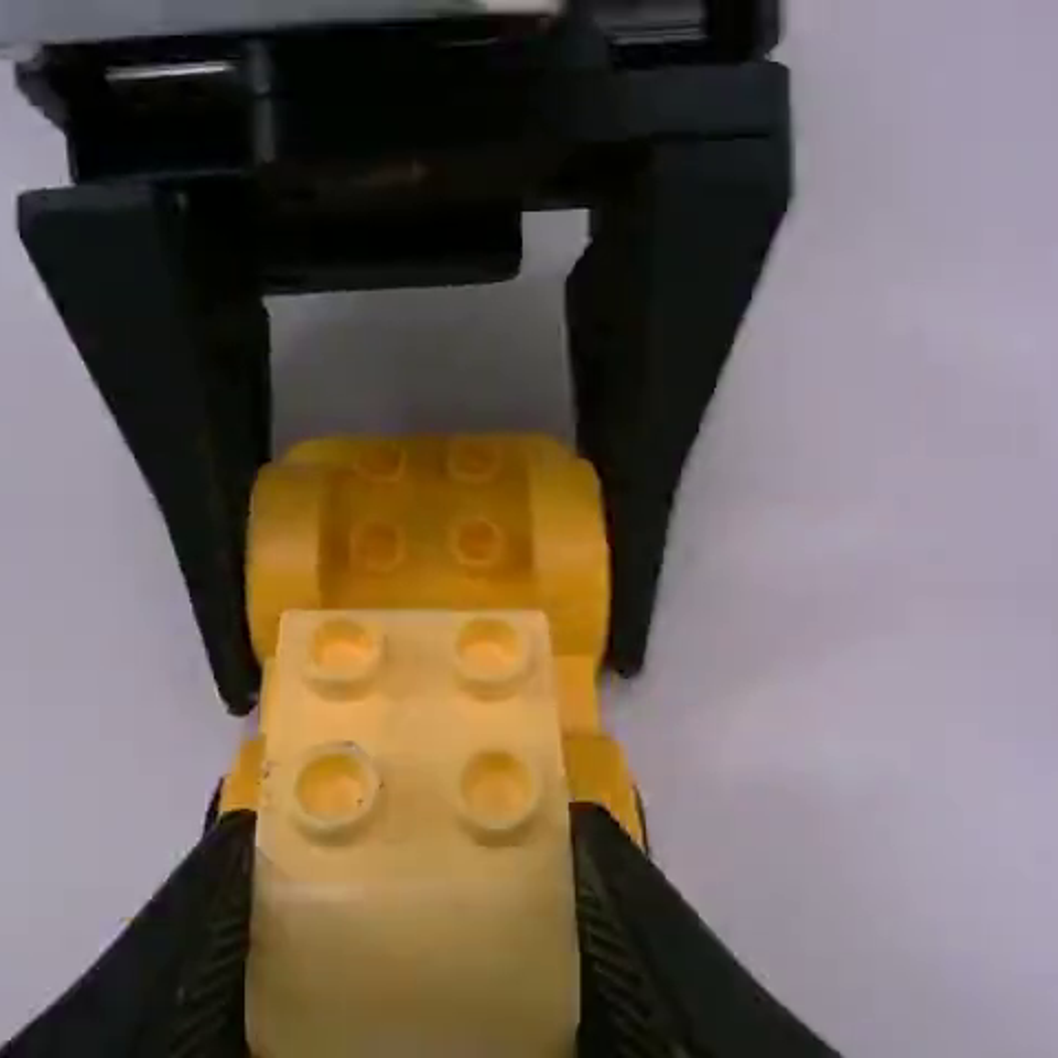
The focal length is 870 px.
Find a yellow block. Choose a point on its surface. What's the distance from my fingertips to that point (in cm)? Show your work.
Where the fingertips would meet: pixel (425, 856), depth ≈ 9.5 cm
Yellow block: pixel (413, 931), depth ≈ 8.1 cm
Ahead = object depth − fingertip depth = 8.1 − 9.5 = -1.4 cm
Right of the fingertips ≈ -0.1 cm
Down from the fingertips ≈ 0.2 cm
Straight-line distance = √(ahead² + right² + down²) = √((-1.4)² + (-0.1)² + 0.2²) = 1.4 cm
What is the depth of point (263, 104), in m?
0.10
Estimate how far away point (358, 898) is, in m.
0.08
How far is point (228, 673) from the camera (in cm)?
13.7
